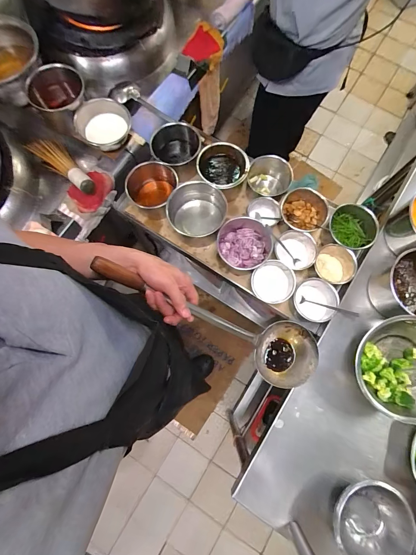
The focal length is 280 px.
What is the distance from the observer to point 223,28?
1036 mm

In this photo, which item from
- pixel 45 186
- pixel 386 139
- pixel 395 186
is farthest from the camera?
pixel 386 139

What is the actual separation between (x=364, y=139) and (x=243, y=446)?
1.913 metres

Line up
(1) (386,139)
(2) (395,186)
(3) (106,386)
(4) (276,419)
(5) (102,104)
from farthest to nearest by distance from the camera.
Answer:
(1) (386,139) → (2) (395,186) → (5) (102,104) → (4) (276,419) → (3) (106,386)

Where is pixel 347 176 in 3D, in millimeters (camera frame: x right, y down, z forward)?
(876, -633, 1763)

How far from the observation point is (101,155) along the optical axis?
92.9 cm

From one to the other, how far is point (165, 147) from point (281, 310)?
668 millimetres

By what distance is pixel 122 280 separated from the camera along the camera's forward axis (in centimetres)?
48.5

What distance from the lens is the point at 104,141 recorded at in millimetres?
874

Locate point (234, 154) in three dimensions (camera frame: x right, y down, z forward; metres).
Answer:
(0.081, -0.384, 0.876)

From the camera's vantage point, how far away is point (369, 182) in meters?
1.715

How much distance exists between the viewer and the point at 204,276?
55.62 inches

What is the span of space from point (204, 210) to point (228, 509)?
134.7cm

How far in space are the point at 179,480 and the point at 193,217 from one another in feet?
4.132

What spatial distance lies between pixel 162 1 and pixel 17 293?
1.149m

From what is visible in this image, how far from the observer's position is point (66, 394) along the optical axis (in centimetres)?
26.6

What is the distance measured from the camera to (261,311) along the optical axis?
4.265ft

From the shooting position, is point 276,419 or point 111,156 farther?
point 111,156

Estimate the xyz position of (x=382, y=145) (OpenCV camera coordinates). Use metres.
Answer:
(1.101, -0.834, 1.777)

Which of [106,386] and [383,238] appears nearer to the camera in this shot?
[106,386]

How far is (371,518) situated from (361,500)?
34 mm

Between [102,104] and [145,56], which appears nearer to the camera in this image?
[102,104]

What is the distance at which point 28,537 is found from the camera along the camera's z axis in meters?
0.186
